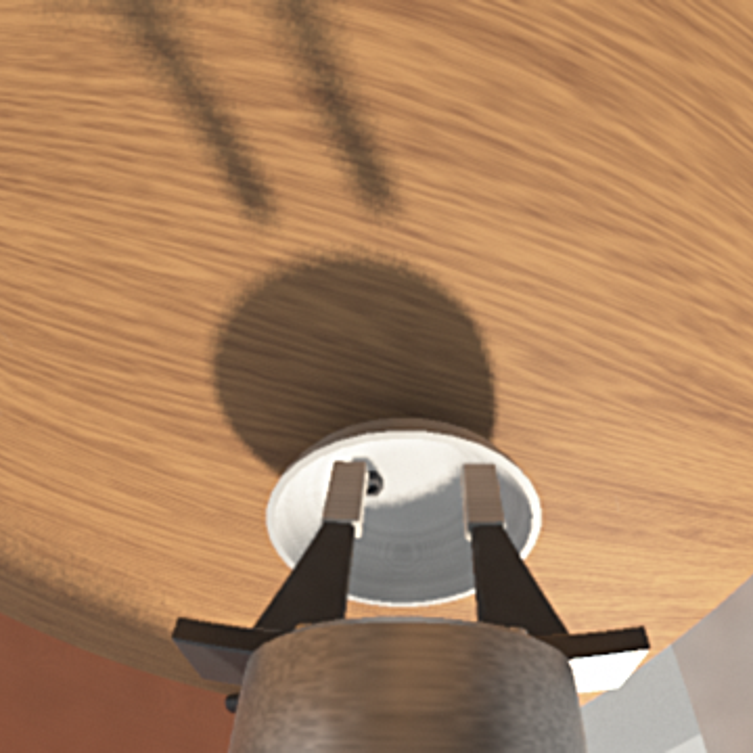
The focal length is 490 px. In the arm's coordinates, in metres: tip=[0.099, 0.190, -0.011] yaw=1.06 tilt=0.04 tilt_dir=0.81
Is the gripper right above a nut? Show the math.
Nut: pixel (377, 484)
Going straight down, the gripper lands at: (412, 432)
Gap right in the picture ≈ -0.013 m
Gap up in the picture ≈ -0.040 m
Picture right, in the arm's axes = (cos(yaw), sin(yaw)) = (cos(1.06), sin(1.06)) = (0.489, 0.872)
Picture up, in the arm's axes = (-sin(yaw), cos(yaw)) = (-0.872, 0.489)
Move = gap right × picture right + gap up × picture up = -0.013 × (0.489, 0.872) + (-0.040) × (-0.872, 0.489) = (0.029, -0.031) m
Goal = tip + move = (0.099, 0.190) + (0.029, -0.031) = (0.128, 0.159) m
Distance to move = √(0.029² + (-0.031)²) = 0.042 m
Lined up (within 0.02 m)? 0.042 ≥ 0.02, so no
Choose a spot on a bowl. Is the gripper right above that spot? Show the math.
Bowl: pixel (406, 511)
Going straight down, the gripper lands at: (412, 432)
Gap right in the picture ≈ -0.001 m
Gap up in the picture ≈ -0.061 m
Picture right, in the arm's axes = (cos(yaw), sin(yaw)) = (cos(1.06), sin(1.06)) = (0.489, 0.872)
Picture up, in the arm's axes = (-sin(yaw), cos(yaw)) = (-0.872, 0.489)
Move = gap right × picture right + gap up × picture up = -0.001 × (0.489, 0.872) + (-0.061) × (-0.872, 0.489) = (0.053, -0.031) m
Goal = tip + move = (0.099, 0.190) + (0.053, -0.031) = (0.152, 0.159) m
Distance to move = √(0.053² + (-0.031)²) = 0.061 m
Lined up (within 0.02 m)? 0.061 ≥ 0.02, so no
